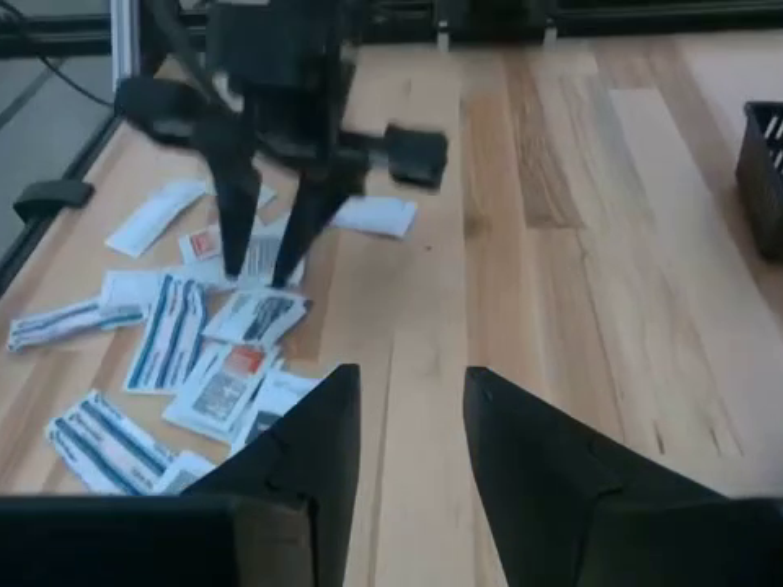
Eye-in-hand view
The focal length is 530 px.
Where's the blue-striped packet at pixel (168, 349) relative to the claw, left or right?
Left
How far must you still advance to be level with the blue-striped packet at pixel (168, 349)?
~19.5 centimetres
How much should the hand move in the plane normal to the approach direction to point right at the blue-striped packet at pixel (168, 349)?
Left 12.9 centimetres and down 9.0 centimetres
